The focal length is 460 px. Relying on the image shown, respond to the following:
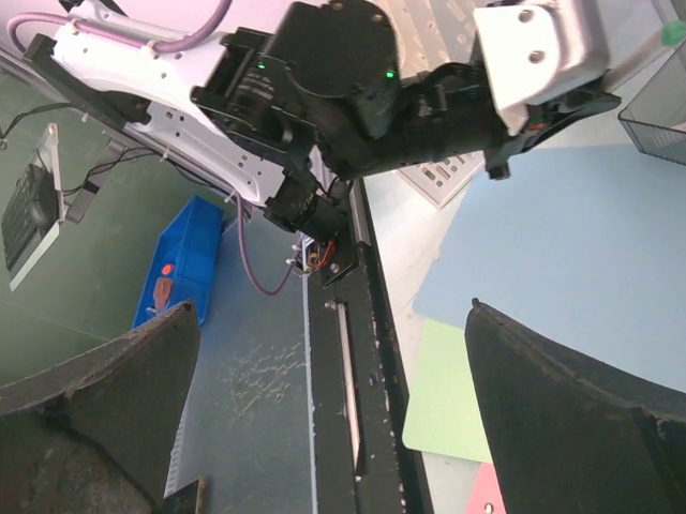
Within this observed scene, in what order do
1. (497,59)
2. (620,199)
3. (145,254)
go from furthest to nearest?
1. (145,254)
2. (620,199)
3. (497,59)

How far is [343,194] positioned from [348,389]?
32.4 centimetres

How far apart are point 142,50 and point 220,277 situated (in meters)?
0.676

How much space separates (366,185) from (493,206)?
0.859ft

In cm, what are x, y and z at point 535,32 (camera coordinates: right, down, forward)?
(8.4, -9.8, 20.1)

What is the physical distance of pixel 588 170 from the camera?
44.6 cm

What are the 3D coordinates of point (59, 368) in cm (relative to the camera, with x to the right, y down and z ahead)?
(-5.6, 2.2, 9.0)

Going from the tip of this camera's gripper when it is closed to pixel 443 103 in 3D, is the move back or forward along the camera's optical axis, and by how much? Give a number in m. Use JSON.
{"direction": "forward", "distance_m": 0.129}

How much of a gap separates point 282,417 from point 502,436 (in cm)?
55.2

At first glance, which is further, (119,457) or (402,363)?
(402,363)

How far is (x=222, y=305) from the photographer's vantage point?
3.015ft

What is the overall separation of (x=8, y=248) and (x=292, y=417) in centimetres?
76.3

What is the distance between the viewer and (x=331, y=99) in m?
0.223

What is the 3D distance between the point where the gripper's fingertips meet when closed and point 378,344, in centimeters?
41.9

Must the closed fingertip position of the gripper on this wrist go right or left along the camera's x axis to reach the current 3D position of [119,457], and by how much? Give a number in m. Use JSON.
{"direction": "left", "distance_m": 0.042}

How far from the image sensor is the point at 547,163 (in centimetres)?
48.9

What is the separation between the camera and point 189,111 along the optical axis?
0.343 meters

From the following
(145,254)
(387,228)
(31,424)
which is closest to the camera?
(31,424)

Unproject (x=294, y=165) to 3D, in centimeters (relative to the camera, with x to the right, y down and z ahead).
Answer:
(-3.4, -6.5, 32.7)

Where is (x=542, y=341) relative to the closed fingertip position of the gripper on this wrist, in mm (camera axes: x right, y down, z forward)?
(50, 3, -42)

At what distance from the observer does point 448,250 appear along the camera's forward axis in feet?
1.763

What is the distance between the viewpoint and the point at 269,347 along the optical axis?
0.724m

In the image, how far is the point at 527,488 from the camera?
3.99 inches

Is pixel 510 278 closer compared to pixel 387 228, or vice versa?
pixel 510 278

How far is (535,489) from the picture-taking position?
0.098 m

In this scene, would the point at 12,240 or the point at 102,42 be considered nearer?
the point at 102,42
